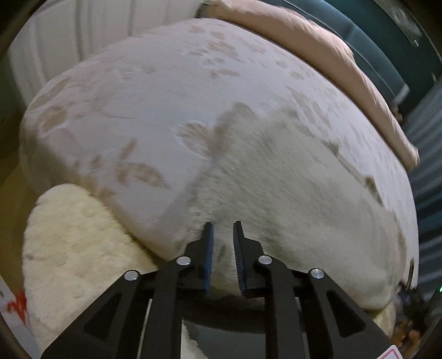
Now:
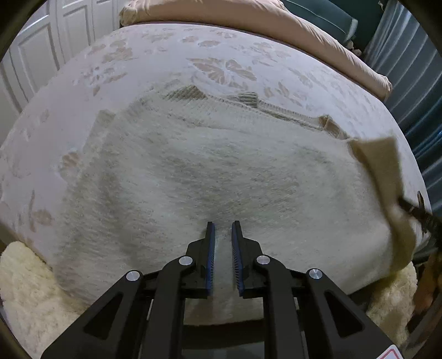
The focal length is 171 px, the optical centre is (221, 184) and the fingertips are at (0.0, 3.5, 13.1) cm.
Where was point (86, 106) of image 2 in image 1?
[206, 85]
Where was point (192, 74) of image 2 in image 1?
[293, 105]
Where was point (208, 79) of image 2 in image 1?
[304, 116]
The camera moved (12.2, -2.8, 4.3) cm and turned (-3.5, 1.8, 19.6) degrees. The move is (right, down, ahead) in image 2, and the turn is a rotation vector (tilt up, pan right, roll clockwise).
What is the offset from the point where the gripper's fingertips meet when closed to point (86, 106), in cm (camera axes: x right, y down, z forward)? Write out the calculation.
In image 1: (206, 85)
Lens distortion: too large to triangulate
Estimated depth: about 17.6 cm
Right of the camera: about -20.4 cm
Down from the camera: about -11.9 cm
Offset = (right, down, depth) - fingertips = (-20.4, -11.9, 17.6) - (0.0, 3.5, 13.1) = (-20.4, -15.4, 4.5) cm
Between the fingers? no
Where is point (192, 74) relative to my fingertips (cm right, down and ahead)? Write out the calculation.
In image 1: (293, 105)
Lens distortion: too large to triangulate
Estimated depth: about 25.3 cm
Right of the camera: about -5.1 cm
Down from the camera: about -19.4 cm
Offset = (right, down, depth) - fingertips = (-5.1, -19.4, 25.3) - (0.0, 3.5, 13.1) = (-5.1, -22.9, 12.2) cm
Between the fingers? no
